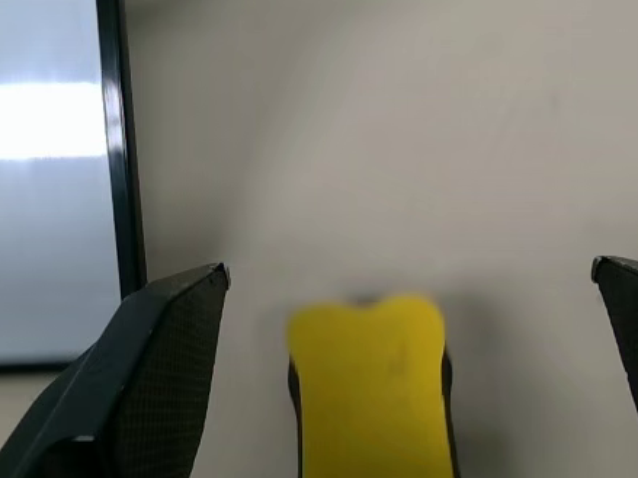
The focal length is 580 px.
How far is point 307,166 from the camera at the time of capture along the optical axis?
157 mm

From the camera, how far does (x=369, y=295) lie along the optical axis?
5.43 inches

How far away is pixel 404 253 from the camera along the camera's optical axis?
0.469 ft

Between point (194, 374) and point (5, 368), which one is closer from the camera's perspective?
point (194, 374)

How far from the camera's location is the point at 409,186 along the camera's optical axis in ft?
0.500

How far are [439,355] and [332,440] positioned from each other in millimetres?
27

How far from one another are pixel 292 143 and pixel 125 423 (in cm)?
10.8

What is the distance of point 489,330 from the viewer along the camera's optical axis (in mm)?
125

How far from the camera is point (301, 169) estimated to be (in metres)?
0.156

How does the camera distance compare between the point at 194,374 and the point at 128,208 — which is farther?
the point at 128,208

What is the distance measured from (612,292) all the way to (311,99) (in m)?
0.100

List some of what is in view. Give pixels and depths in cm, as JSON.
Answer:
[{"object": "eraser", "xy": [375, 429], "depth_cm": 11.0}]

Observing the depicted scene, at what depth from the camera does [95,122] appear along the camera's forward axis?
0.446 feet

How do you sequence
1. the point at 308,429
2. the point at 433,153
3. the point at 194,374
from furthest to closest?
the point at 433,153 > the point at 308,429 > the point at 194,374

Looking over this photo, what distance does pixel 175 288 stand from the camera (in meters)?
0.084

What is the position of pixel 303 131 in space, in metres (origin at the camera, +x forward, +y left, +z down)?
(0.161, 0.004, -0.030)

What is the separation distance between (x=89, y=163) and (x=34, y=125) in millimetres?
16

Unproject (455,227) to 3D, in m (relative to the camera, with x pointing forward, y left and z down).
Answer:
(0.145, -0.035, -0.003)
